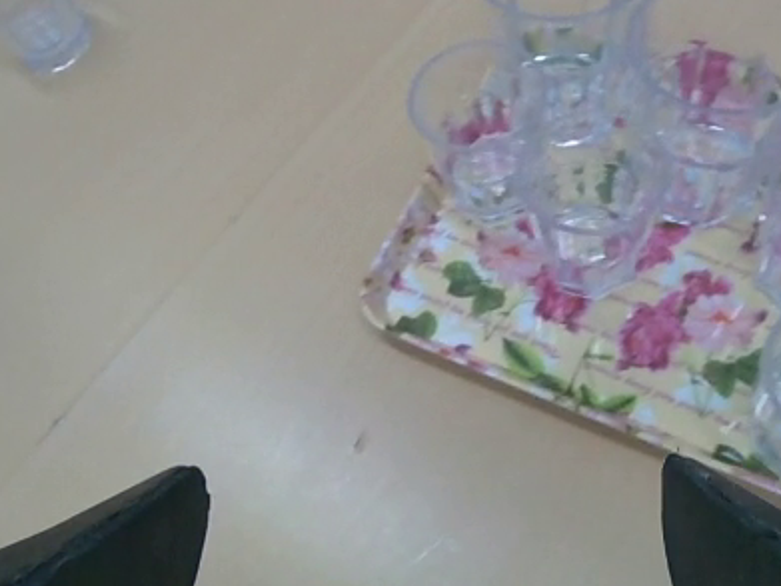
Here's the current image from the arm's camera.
Tell me whether the jaws would still fall short of the flowered tray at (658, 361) once pushed 100 mm along their axis.
Yes.
How far to the side of the end effector does the flowered tray lie?
98 mm to the right, more or less.
